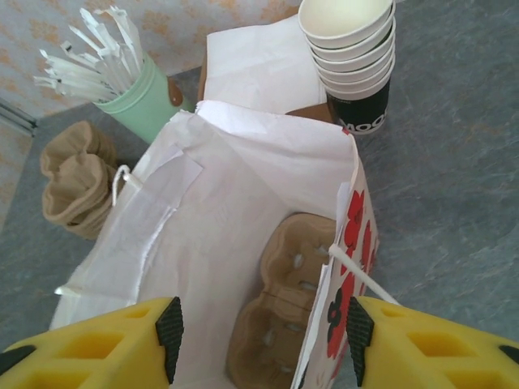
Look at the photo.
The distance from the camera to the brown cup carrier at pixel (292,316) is 13.3 inches.
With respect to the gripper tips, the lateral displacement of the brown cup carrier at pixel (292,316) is 1.2 inches to the right.
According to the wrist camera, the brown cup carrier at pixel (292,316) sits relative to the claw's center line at 7.7 inches down.
